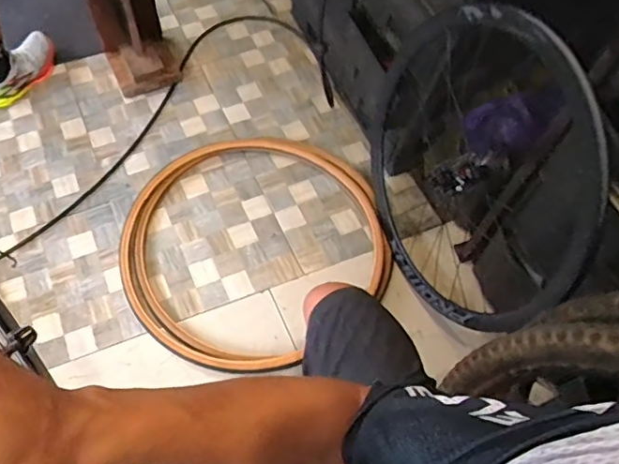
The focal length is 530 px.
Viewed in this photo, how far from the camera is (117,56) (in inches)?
63.90

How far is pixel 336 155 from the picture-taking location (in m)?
1.491

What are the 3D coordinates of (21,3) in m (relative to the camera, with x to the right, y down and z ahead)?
(-0.877, -0.694, 1.549)

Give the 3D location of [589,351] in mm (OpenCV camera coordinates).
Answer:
(366, 160, 745)

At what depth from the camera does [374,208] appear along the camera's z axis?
140.0 cm

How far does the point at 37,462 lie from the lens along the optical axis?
24.6 centimetres

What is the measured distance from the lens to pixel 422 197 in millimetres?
1485

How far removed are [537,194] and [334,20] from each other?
28.90 inches

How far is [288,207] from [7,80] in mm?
895

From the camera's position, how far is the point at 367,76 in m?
1.378

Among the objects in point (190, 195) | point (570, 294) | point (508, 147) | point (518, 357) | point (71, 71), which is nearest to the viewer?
point (518, 357)

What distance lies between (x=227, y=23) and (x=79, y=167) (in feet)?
2.349

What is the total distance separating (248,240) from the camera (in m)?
1.343

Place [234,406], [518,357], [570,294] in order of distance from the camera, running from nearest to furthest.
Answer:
[234,406], [518,357], [570,294]

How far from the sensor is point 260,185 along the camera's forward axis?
4.790 feet

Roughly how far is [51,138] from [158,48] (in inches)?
17.12

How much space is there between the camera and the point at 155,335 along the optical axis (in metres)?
1.186

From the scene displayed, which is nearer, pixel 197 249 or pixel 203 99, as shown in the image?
pixel 197 249

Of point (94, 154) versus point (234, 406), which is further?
point (94, 154)

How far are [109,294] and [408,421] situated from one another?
1.032 meters

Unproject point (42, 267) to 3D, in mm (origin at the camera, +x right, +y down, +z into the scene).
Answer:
(-668, 88, 1249)

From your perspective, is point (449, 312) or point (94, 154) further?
point (94, 154)

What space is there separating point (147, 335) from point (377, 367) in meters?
0.682
